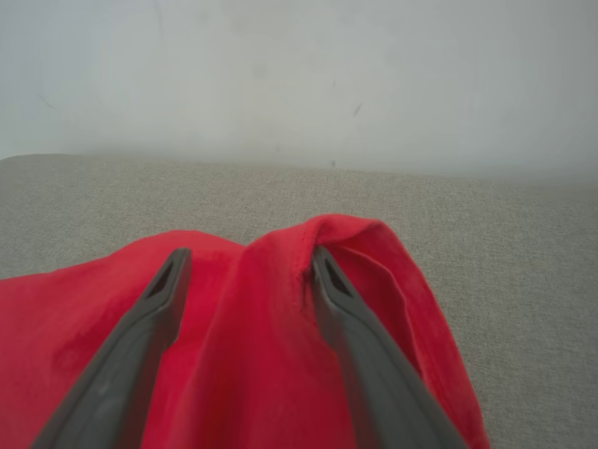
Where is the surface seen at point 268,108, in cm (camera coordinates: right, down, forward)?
(-4.2, -16.5, 42.9)

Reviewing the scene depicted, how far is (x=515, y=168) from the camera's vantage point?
0.425 meters

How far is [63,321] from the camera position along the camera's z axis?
0.524 ft

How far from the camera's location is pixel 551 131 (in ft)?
1.258

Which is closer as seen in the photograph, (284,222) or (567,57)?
(284,222)

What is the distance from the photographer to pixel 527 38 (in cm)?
32.4

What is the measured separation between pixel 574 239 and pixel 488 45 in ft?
0.709

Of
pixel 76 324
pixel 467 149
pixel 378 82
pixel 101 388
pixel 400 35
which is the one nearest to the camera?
pixel 101 388

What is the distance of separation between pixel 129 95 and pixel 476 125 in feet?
1.628

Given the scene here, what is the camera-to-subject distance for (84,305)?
16.9 cm

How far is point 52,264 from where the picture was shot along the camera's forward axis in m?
0.246

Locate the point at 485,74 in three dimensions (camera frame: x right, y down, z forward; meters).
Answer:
(0.204, -0.165, 0.354)

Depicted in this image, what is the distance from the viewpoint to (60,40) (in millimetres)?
408

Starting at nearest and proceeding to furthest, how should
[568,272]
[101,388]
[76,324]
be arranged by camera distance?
[101,388], [76,324], [568,272]

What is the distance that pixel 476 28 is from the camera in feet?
1.068

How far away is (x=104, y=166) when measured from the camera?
0.371m

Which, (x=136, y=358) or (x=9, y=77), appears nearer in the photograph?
(x=136, y=358)

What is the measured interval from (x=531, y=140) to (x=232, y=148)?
400 mm

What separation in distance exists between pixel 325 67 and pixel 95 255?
13.08 inches

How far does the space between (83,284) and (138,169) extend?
21.3 cm

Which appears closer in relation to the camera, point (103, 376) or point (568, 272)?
point (103, 376)

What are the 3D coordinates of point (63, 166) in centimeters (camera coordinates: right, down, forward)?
(-32.0, -7.9, 37.6)

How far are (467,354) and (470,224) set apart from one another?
0.112 m
